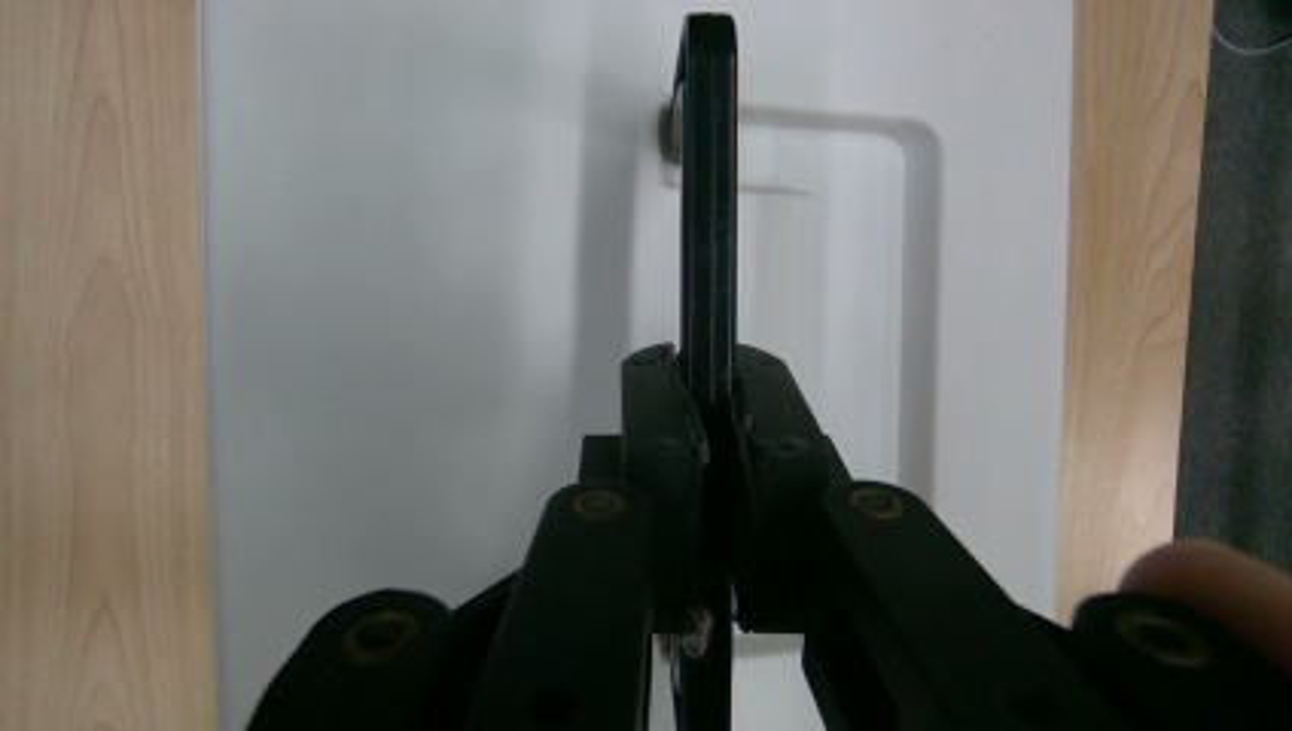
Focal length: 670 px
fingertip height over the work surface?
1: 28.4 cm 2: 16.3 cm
2
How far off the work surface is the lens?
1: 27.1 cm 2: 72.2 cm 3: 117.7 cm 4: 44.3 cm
1
